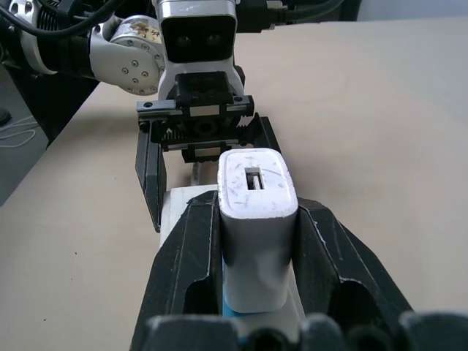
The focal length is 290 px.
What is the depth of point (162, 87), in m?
0.20
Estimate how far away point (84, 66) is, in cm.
25.3
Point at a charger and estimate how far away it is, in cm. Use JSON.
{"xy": [256, 213], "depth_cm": 7.7}
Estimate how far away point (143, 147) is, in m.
0.17
